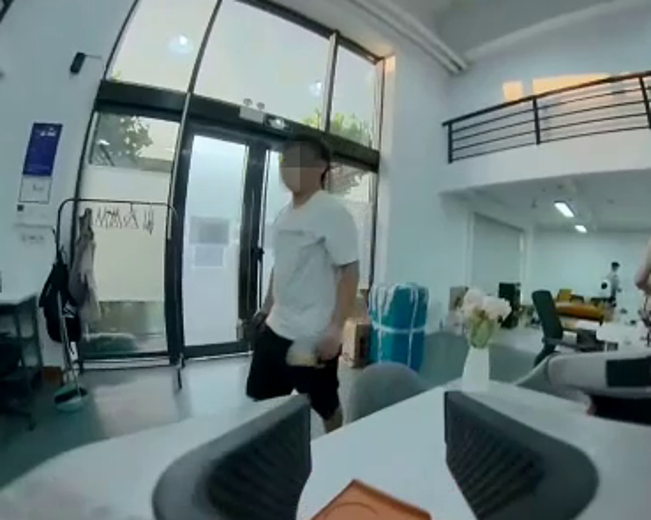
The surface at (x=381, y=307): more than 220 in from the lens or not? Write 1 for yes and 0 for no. 0
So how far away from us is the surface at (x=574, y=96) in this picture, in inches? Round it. approx. 83 in
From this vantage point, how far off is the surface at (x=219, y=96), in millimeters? approx. 2549 mm
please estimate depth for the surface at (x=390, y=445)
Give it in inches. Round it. approx. 21 in
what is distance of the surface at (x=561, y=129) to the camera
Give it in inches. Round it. approx. 91 in
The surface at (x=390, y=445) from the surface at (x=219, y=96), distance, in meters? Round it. approx. 3.23 m
